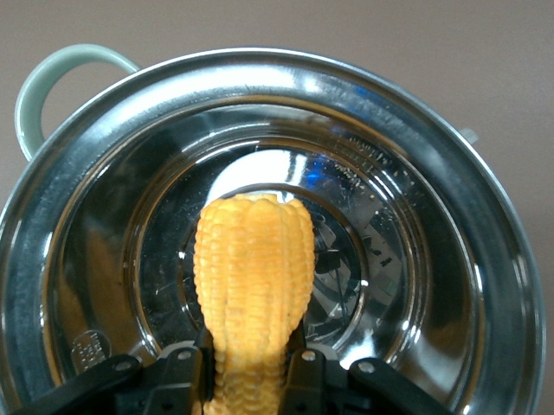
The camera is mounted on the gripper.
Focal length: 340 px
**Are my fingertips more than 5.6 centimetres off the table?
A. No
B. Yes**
B

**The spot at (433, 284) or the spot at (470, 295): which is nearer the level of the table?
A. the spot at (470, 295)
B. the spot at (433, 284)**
B

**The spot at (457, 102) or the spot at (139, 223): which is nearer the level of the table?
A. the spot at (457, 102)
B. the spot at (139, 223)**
A

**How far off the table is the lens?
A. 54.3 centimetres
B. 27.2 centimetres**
B

